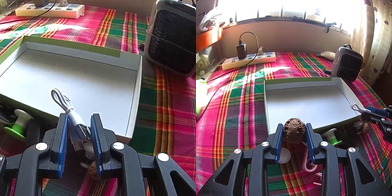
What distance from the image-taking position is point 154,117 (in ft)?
0.674

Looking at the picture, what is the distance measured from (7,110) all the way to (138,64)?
0.718 feet

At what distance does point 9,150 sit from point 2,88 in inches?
4.49

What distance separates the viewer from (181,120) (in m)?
0.203

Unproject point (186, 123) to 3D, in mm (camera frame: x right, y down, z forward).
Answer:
(139, 44, 200)

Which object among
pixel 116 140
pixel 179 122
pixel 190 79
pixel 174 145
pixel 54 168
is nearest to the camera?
pixel 54 168

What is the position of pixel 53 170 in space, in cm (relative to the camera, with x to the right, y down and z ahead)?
(-2.0, 3.6, 6.4)

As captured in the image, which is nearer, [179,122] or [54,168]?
[54,168]

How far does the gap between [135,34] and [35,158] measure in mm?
378

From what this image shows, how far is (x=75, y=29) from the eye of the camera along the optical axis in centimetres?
34.1

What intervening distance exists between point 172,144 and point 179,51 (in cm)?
15.1

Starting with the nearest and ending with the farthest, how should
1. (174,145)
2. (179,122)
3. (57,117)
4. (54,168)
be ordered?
(54,168)
(57,117)
(174,145)
(179,122)

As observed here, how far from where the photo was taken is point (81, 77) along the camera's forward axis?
242 millimetres

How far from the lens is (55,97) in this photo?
0.138 meters

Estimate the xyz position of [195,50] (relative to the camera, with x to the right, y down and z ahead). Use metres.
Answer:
(0.168, -0.072, 0.200)

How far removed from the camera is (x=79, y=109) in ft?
0.673

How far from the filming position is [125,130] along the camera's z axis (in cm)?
19.0

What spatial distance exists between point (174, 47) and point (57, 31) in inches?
11.06

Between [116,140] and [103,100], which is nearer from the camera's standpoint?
[116,140]

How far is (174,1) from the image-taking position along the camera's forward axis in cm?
18.0

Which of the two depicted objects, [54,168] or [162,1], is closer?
[54,168]

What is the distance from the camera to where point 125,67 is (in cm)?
26.0

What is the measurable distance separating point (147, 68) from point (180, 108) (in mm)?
98
